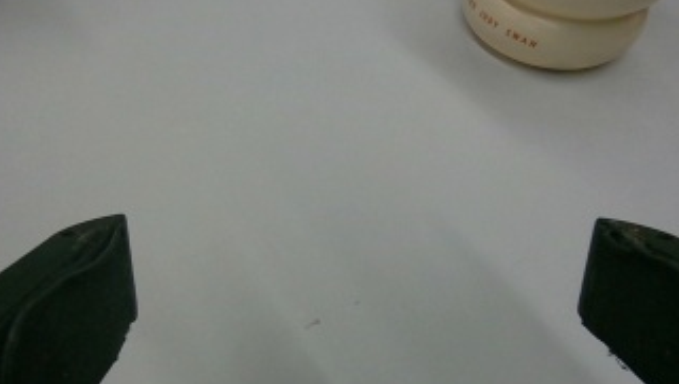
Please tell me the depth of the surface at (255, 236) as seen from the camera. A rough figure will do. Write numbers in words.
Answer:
Eight inches.
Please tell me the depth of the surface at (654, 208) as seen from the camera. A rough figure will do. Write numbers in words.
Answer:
Nine inches.
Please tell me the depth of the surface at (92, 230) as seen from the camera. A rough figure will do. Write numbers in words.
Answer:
Three inches.
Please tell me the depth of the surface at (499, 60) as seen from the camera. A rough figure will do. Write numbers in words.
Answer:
Eleven inches.
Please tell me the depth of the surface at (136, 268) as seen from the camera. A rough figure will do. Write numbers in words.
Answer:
Seven inches.
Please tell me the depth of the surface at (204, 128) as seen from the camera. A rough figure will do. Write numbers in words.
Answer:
Nine inches.
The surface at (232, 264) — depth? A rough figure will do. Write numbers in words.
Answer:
Seven inches.
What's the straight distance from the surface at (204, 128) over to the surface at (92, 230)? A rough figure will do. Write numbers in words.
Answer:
Six inches.
